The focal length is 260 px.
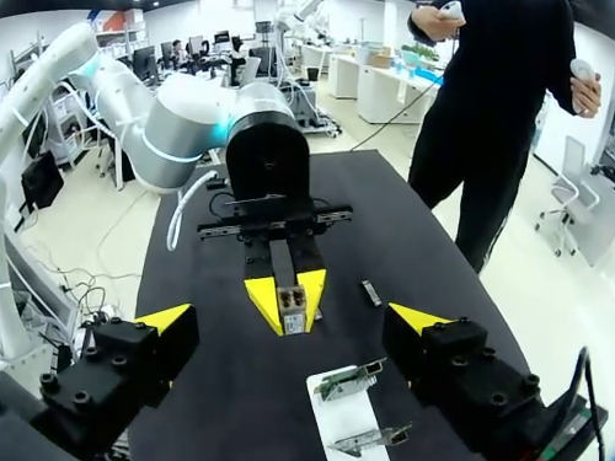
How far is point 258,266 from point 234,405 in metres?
0.263

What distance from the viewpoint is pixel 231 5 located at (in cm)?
378.9

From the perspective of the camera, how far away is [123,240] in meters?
1.508

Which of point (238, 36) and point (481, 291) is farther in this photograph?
point (238, 36)

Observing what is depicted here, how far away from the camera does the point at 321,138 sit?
264.8 cm

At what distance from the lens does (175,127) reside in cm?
27.6

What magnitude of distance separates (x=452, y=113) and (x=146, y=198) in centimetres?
214.0

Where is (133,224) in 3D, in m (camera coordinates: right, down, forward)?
(-1.293, -0.031, 1.626)

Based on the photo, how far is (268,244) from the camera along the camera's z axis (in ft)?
0.659

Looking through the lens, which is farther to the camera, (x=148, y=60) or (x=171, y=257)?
(x=148, y=60)

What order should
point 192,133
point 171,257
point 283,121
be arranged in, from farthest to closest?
point 171,257
point 192,133
point 283,121

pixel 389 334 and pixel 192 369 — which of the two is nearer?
pixel 389 334

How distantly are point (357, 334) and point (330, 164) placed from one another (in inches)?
20.12

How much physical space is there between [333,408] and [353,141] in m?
2.638

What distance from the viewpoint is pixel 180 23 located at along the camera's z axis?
3.643 meters

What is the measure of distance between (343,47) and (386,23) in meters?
2.353

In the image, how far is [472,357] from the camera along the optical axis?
6.7 centimetres

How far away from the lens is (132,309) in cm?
115.4

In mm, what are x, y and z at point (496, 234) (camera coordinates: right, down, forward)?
(743, 24, 827)

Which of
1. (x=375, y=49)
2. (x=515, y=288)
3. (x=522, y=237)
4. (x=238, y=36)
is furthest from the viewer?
(x=238, y=36)

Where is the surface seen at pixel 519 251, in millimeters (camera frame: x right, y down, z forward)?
(1645, 186, 1513)

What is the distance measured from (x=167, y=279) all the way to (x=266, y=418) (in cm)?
31.6

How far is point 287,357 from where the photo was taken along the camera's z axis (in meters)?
0.361
